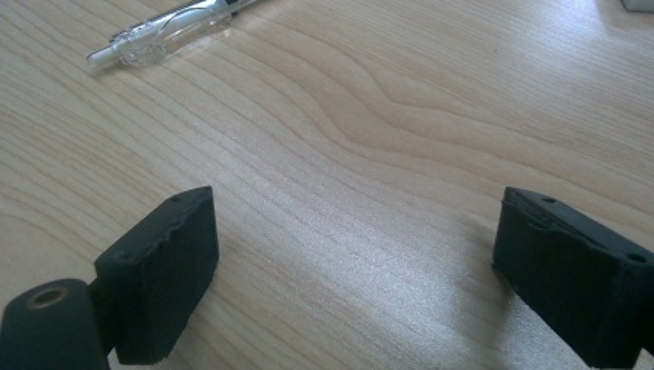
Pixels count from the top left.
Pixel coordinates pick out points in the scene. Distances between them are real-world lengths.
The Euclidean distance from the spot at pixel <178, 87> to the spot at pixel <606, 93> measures seventeen centimetres.
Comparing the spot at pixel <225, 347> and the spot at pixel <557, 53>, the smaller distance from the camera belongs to the spot at pixel <225, 347>.
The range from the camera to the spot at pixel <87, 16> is sixteen centimetres.
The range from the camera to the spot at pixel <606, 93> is thirteen centimetres.
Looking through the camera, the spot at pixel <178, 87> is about thirteen centimetres away.
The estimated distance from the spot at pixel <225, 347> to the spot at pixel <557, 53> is seventeen centimetres.
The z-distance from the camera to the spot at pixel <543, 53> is fourteen centimetres.
